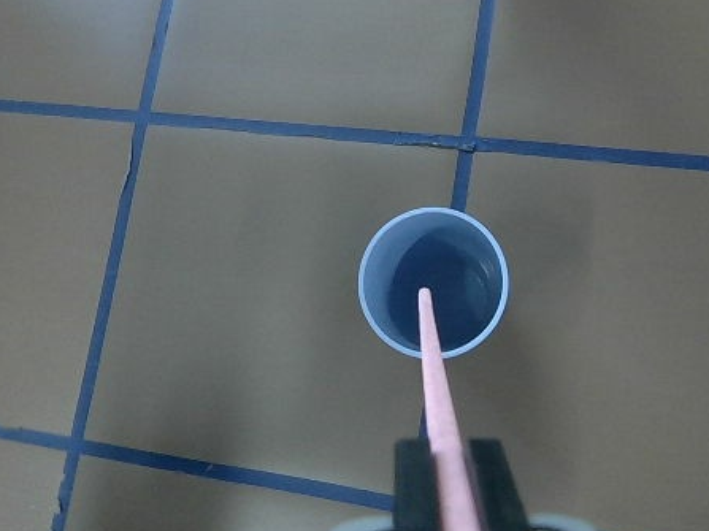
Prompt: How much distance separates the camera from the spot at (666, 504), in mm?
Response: 434

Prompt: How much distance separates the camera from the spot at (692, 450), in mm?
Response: 435

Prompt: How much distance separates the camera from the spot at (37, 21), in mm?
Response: 586

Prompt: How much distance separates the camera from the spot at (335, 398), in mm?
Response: 489

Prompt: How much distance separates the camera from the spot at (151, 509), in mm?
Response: 508

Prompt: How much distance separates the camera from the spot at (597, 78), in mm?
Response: 478

